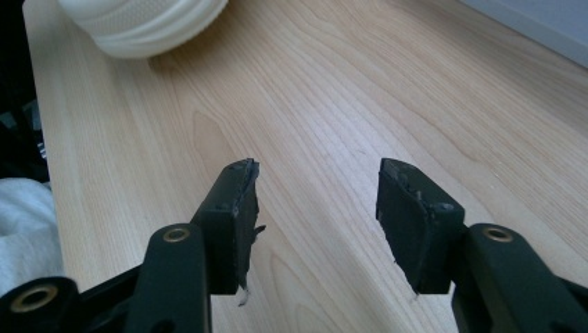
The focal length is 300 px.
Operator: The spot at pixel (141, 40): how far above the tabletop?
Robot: 0.034 metres.
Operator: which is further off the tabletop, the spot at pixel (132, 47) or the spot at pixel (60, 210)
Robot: The spot at pixel (132, 47).
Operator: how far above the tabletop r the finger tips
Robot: 0.070 metres.
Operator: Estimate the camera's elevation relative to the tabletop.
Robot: 0.174 metres.
